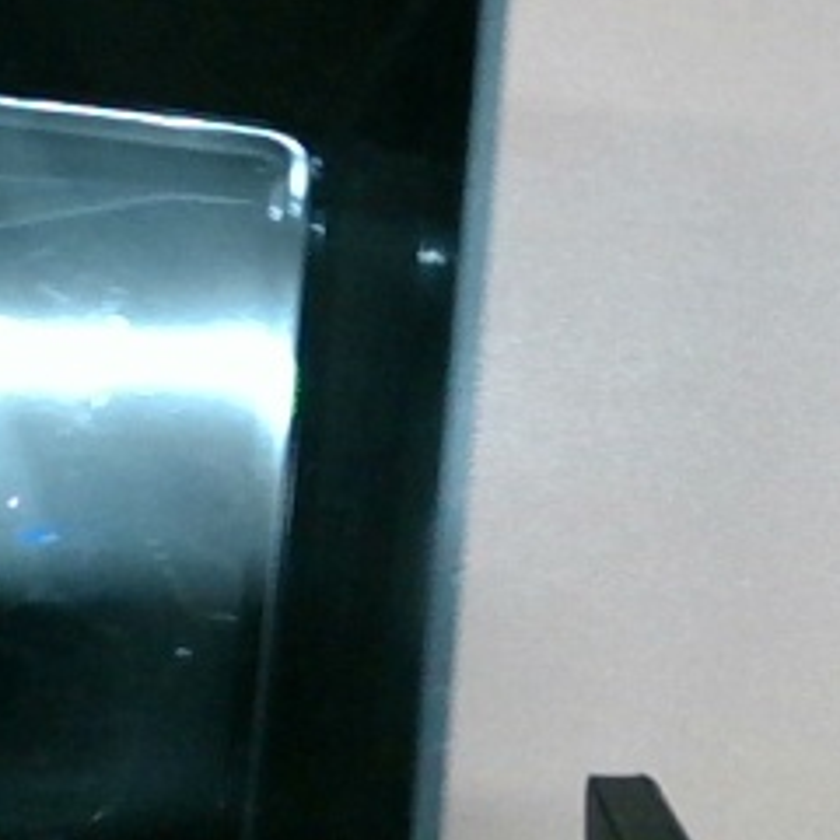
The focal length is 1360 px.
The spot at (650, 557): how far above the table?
roughly 0.000 metres
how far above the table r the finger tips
roughly 0.091 metres
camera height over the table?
roughly 0.261 metres
